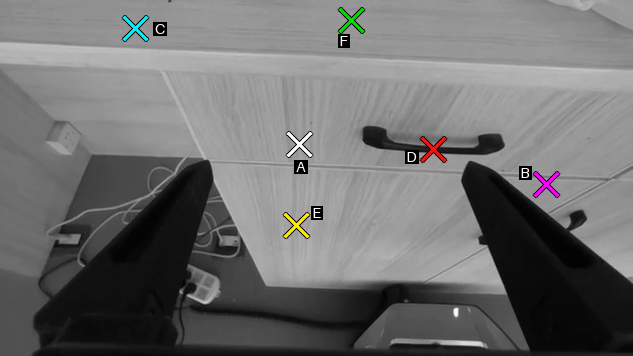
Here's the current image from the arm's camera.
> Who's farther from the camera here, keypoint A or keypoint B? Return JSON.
{"estimate": "keypoint B"}
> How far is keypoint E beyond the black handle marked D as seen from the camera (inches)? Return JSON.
{"estimate_in": 8.4}
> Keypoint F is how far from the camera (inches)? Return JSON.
{"estimate_in": 9.2}
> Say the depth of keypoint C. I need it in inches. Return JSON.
{"estimate_in": 8.6}
